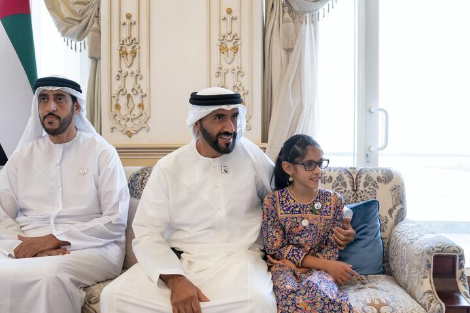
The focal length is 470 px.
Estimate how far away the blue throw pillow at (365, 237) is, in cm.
236.3
